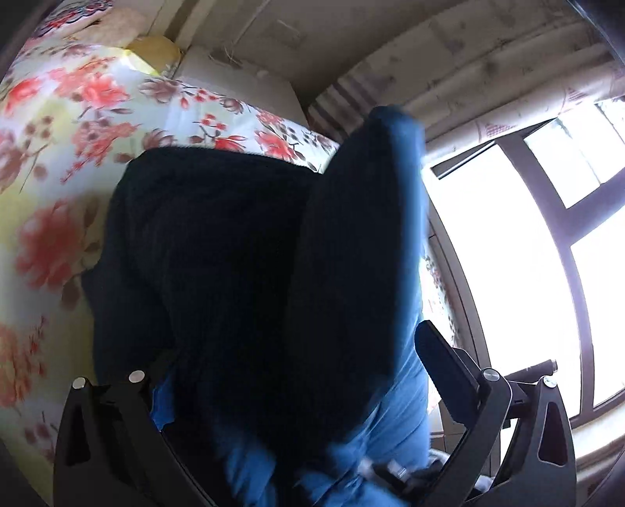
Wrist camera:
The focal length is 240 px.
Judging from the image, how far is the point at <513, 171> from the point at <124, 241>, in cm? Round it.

128

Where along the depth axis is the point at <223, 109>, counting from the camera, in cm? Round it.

31

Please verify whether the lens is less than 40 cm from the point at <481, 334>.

nope

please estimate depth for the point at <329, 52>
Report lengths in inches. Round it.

32

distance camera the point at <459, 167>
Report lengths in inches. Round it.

38

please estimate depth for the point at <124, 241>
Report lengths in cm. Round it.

13

